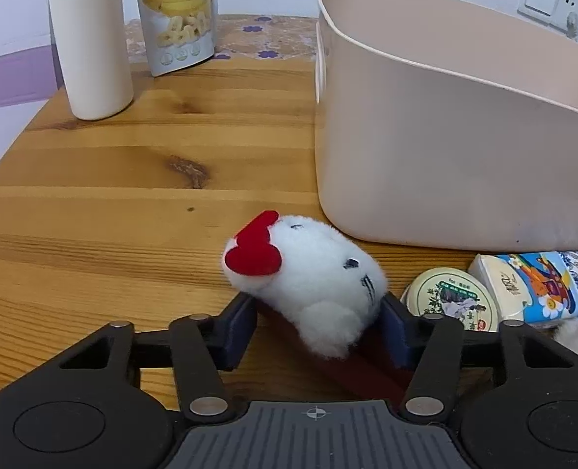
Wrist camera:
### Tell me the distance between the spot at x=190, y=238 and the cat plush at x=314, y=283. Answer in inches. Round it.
I'd say 4in.

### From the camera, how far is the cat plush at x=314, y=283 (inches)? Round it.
About 5in.

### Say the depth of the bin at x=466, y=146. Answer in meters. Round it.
Maybe 0.14m.

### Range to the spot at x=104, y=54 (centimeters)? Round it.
I'd say 25cm.

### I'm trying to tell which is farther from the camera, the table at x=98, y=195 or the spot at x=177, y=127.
The farther one is the spot at x=177, y=127.

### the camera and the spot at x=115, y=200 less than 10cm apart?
Nope

